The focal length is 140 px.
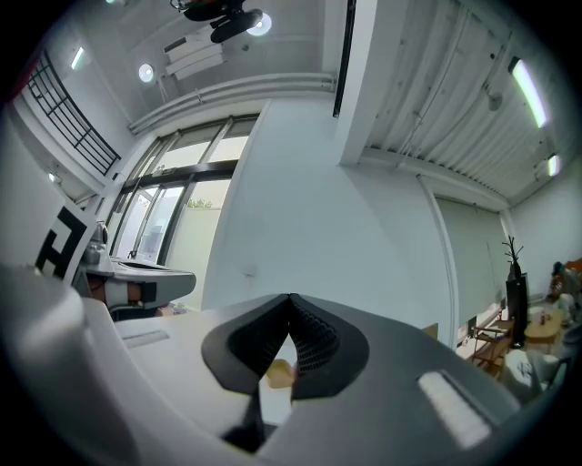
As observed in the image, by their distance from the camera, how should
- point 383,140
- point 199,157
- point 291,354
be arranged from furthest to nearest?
point 199,157
point 383,140
point 291,354

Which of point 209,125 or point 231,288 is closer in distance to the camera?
point 231,288

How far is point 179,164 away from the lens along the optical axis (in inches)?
83.23

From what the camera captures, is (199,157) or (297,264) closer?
(297,264)

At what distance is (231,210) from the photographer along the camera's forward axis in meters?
1.221

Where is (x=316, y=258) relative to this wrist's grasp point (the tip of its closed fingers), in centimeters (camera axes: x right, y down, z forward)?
(20.1, 18.2, 92.7)

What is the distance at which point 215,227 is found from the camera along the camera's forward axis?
1.526 metres

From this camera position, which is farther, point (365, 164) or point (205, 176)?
point (205, 176)

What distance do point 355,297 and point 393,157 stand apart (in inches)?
63.30

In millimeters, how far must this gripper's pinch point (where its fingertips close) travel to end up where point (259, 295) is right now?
975

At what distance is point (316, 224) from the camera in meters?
1.144

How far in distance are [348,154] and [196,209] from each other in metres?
1.995

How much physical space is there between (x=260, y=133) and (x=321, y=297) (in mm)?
2123

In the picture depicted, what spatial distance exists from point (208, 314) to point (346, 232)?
1.156 metres

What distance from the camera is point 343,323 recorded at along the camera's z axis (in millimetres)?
65

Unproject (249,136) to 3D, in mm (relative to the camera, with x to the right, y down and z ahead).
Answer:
(-596, -1309, 1693)

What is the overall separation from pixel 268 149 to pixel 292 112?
1.154 meters

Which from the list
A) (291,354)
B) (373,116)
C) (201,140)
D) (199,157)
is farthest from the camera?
(201,140)

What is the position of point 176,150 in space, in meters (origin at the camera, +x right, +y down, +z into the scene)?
(-2.645, -1.792, 2.365)

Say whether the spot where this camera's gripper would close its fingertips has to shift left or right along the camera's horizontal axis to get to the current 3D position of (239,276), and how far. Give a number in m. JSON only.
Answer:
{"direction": "left", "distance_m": 0.399}

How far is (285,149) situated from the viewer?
153.6 centimetres

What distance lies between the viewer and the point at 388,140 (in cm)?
124.2

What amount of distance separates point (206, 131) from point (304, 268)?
3704mm

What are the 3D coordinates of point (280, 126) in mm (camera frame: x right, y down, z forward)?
(-164, -1498, 1760)

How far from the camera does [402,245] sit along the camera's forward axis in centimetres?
104.2

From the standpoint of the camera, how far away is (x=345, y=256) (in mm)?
1032

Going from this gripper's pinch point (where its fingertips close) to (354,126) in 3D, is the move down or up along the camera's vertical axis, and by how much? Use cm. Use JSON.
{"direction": "up", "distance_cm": 95.4}
